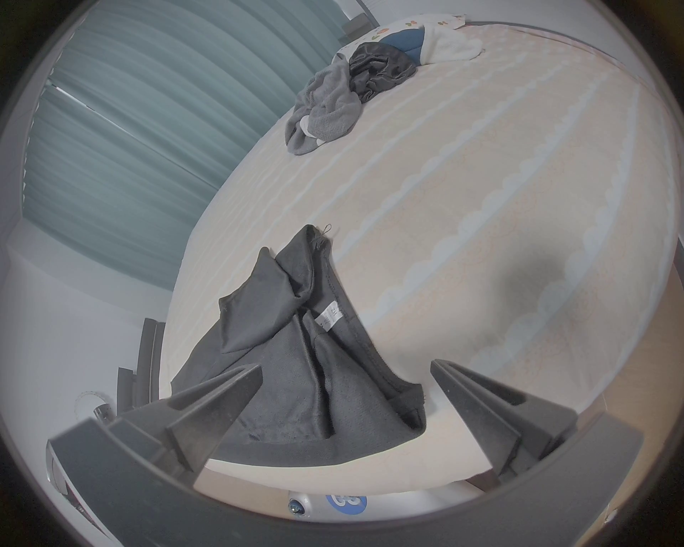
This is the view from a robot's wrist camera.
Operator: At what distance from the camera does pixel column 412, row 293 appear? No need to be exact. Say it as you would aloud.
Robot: One hundred thirty-one millimetres
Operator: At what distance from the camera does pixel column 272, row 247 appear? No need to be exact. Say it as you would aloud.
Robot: Two hundred seventy-two millimetres
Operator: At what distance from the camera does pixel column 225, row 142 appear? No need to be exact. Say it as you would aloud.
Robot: One thousand eighty-eight millimetres
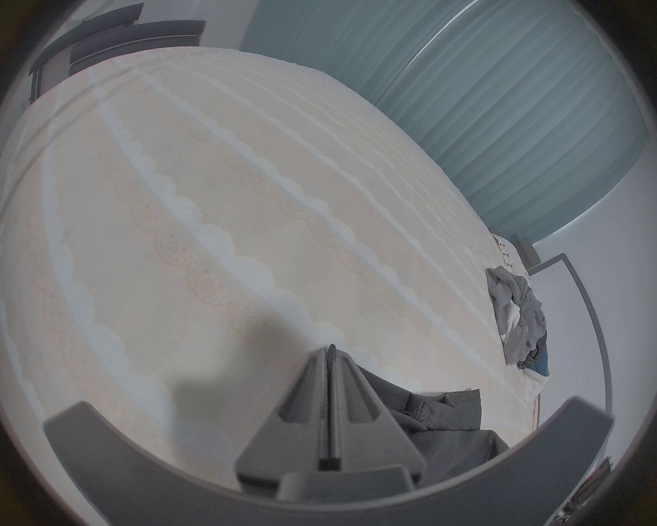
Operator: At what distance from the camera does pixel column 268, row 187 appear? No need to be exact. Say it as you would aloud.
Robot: One hundred twenty-five millimetres
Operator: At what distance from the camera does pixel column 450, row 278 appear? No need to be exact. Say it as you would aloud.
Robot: Two hundred seventeen millimetres
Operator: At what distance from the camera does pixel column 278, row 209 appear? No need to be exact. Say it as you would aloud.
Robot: One hundred twenty millimetres
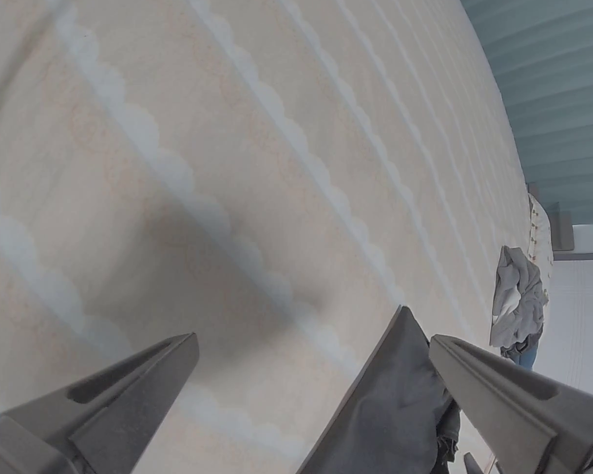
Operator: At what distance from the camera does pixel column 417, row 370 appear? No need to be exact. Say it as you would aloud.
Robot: Two hundred twenty-five millimetres
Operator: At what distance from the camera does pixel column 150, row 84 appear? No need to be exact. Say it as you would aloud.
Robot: One hundred six millimetres
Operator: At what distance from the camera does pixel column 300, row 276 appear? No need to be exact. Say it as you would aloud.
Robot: One hundred sixty-one millimetres
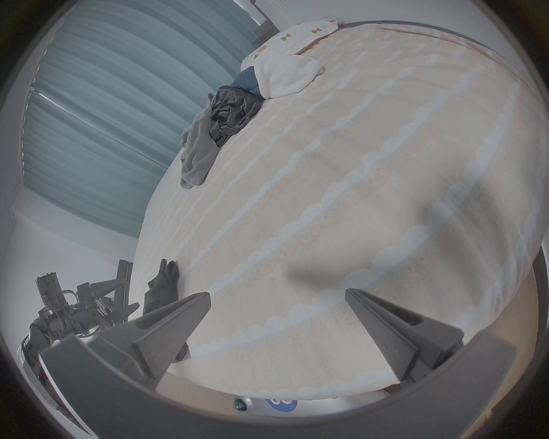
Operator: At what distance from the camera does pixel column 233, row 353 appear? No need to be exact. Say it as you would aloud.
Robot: One hundred thirty-eight millimetres
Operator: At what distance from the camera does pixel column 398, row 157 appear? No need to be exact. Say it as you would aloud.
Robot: One hundred six millimetres
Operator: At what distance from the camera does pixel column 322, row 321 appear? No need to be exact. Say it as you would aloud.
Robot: One hundred four millimetres
